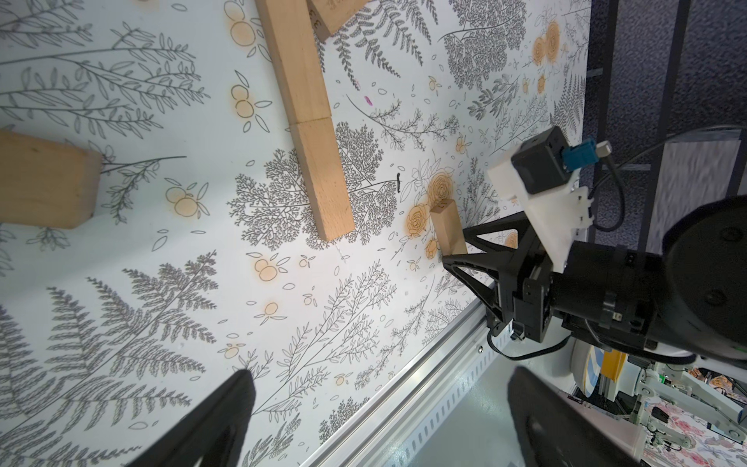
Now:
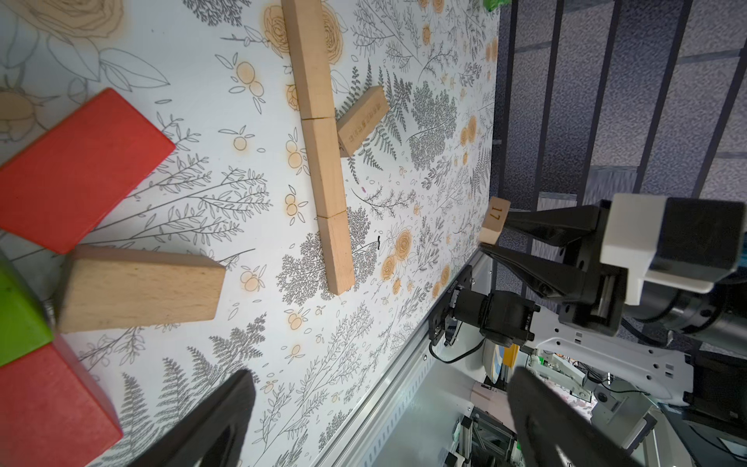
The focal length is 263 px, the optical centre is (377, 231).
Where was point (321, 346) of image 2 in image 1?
[312, 310]
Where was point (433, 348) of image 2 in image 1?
[493, 339]
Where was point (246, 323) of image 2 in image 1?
[183, 260]
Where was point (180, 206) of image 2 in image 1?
[41, 69]
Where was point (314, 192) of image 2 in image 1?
[280, 87]
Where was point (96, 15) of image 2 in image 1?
out of view
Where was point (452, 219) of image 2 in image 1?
hidden
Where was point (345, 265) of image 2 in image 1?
[335, 200]
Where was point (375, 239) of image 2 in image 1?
[393, 178]
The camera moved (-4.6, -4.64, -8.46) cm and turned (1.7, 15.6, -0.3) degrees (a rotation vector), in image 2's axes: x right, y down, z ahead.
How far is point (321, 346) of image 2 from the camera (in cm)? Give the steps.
Match in image 1: (312, 310)
Lens distortion: small, but non-square pixels can throw off triangulation
Estimated depth ≈ 26.4 cm
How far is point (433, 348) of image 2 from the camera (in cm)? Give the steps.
Match in image 1: (493, 339)
Lens distortion: small, but non-square pixels can throw off triangulation
Estimated depth ≈ 50.7 cm
